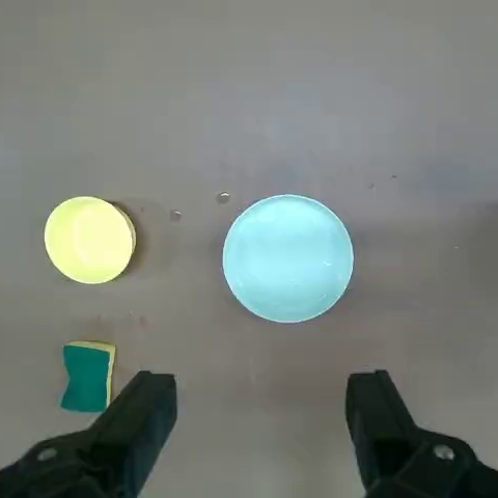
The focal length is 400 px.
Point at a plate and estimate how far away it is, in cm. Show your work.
Position in the image: (287, 254)
Edge pixels: (223, 258), (353, 258)
Size in pixels = 353 - 223 = 130 px
True size ≈ 18.3 cm
Depth = focal length × true size / size in pixels = 400 × 18.3 / 130 = 56.3 cm
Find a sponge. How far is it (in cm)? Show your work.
Position in the image: (89, 358)
Edge pixels: (69, 375), (111, 377)
Size in pixels = √((111 - 69)² + (377 - 375)²) = 42 px
True size ≈ 6.3 cm
Depth = focal length × true size / size in pixels = 400 × 6.3 / 42 = 60.0 cm
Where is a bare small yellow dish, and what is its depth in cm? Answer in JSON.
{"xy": [89, 233], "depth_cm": 57.4}
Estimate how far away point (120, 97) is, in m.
0.55
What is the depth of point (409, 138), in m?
0.55
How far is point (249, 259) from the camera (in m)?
0.58
